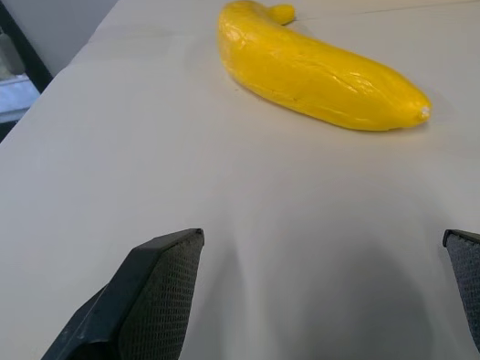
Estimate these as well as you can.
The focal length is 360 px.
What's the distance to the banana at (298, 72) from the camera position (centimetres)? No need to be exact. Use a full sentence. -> Relative to the camera, the banana at (298, 72) sits at a depth of 17 cm.
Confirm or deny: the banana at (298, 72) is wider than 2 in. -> nope
